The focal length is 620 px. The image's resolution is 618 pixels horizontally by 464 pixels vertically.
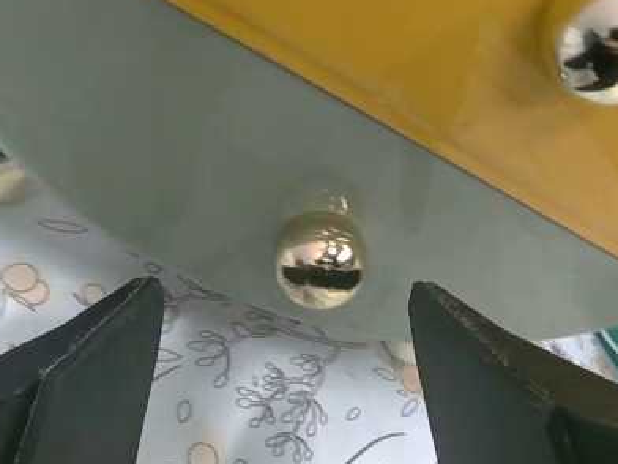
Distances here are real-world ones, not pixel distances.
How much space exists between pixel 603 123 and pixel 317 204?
0.059 metres

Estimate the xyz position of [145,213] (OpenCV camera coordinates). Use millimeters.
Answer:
(-37, -4, 138)

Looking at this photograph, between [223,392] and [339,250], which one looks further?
[223,392]

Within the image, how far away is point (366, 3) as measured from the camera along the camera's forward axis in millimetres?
101

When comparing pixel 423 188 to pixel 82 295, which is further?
pixel 82 295

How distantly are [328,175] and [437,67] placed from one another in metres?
0.033

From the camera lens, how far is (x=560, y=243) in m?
0.151

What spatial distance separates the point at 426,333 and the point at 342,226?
0.098ft

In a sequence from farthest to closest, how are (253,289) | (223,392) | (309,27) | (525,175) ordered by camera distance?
(223,392) → (253,289) → (525,175) → (309,27)

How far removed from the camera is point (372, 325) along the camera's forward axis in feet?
0.593

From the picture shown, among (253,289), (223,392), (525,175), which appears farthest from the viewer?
(223,392)

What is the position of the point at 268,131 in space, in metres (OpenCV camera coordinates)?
(-0.008, -0.020, 0.121)

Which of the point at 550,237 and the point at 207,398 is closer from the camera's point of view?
the point at 550,237

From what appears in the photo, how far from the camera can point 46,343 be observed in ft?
0.330

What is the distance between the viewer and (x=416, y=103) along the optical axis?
0.381ft

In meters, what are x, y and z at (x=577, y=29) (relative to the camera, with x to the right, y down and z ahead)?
(0.041, -0.031, 0.094)

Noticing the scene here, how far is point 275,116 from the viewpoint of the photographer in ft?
0.388

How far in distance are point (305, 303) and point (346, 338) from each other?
81 millimetres

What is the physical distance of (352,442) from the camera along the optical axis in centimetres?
20.1

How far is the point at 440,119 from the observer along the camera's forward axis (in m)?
0.119

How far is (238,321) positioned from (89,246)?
5.2 centimetres

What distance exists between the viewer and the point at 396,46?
0.106 meters
